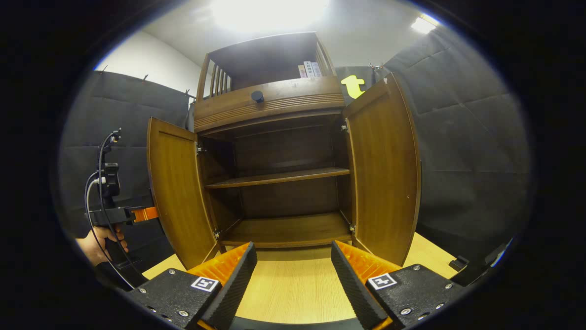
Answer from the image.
The distance between the camera and the brown wooden shoe cabinet at (272, 103) comes out to 49 cm.
The distance between the camera and the table at (292, 293) comes out to 33 cm.
The distance between the camera and the point at (267, 94) comes out to 49 cm.
The distance between the camera and the point at (216, 246) comes out to 49 cm.
The distance between the camera and the point at (237, 237) comes out to 58 cm.
The distance between the camera and the point at (308, 204) comes out to 85 cm.
The straight-line distance between the brown wooden shoe cabinet at (272, 103) and the table at (292, 293) is 70 cm.
Measured from the camera, the point at (206, 189) is 52 cm away.
